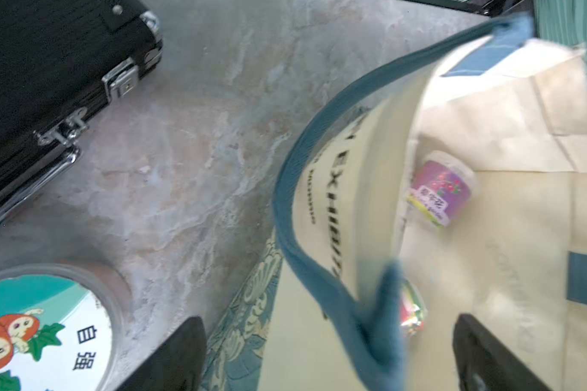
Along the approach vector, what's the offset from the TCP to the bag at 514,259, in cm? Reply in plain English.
The approach-axis offset between the TCP and the bag at 514,259 is 14.4 centimetres.
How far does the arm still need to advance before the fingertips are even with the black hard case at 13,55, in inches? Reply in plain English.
Measured along the approach axis, the fingertips are short of the black hard case at 13,55 by 4.9 inches.
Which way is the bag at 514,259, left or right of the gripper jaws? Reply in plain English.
Horizontally, the bag at 514,259 is offset from the gripper to the right.
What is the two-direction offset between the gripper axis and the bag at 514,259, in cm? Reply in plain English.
The alignment correction needed for the bag at 514,259 in the gripper frame is 17.8 centimetres right and 11.6 centimetres down.
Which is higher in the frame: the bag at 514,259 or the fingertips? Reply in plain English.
The bag at 514,259 is higher in the frame.
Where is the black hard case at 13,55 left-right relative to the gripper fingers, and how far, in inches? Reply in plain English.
Relative to the jaws, the side-to-side position of the black hard case at 13,55 is 7.7 inches left.
